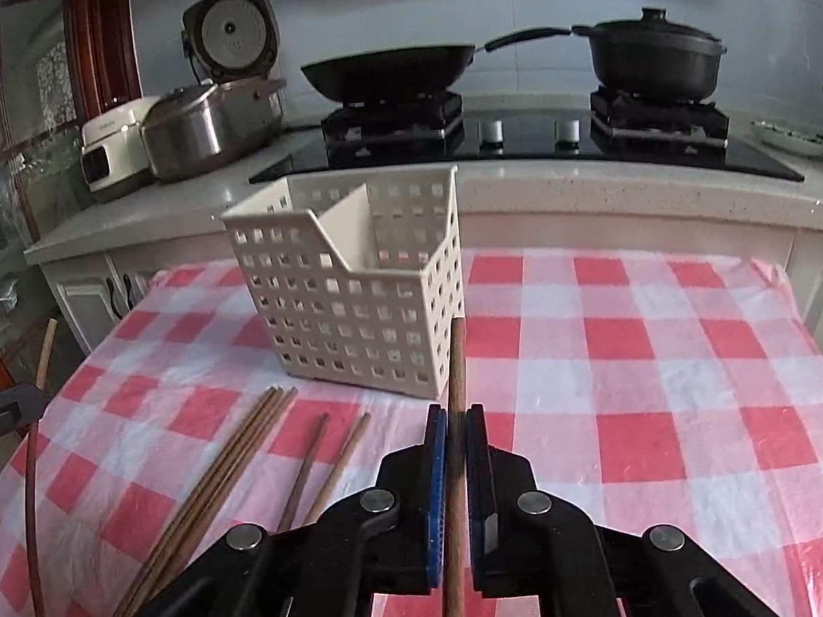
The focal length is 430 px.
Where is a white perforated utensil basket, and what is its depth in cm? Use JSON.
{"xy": [321, 229], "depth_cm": 23.8}
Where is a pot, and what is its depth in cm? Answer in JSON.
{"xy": [196, 130], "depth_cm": 66.2}
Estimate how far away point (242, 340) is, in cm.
39.2
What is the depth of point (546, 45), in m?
0.826
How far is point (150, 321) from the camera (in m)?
0.445
